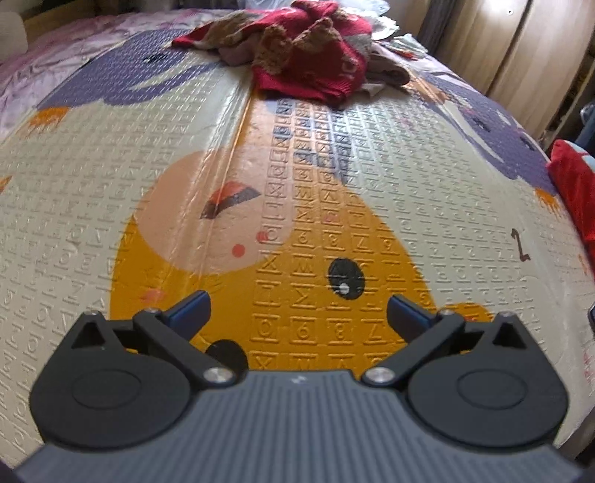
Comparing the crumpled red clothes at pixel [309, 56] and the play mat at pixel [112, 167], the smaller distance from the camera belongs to the play mat.
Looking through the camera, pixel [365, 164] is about 298 mm away.
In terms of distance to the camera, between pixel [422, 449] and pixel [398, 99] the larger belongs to pixel [398, 99].
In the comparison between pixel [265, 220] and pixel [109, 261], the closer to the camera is pixel [109, 261].
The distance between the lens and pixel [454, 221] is 268 mm.
